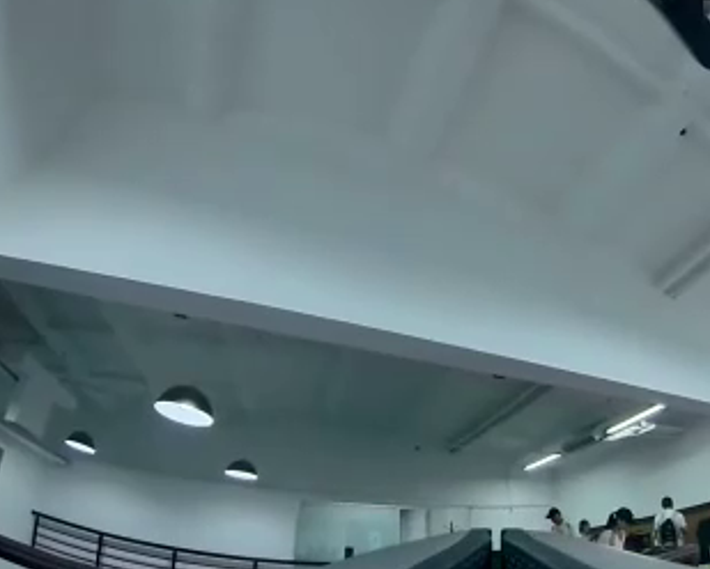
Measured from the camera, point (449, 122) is two hundred forty-nine centimetres away.
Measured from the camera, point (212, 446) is six hundred forty-two centimetres away.
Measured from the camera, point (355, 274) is one hundred eighty-nine centimetres away.
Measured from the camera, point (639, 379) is one hundred seventy-four centimetres away.
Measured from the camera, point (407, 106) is two hundred forty-eight centimetres away.
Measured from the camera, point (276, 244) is one hundred ninety-three centimetres away.
